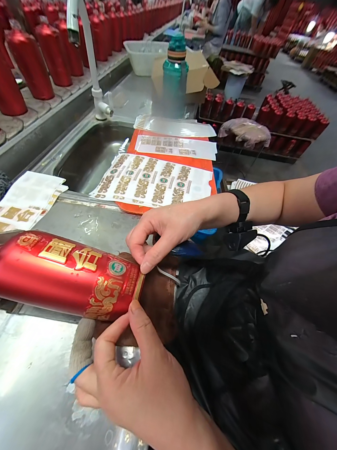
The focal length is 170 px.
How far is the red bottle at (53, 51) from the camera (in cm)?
66.4
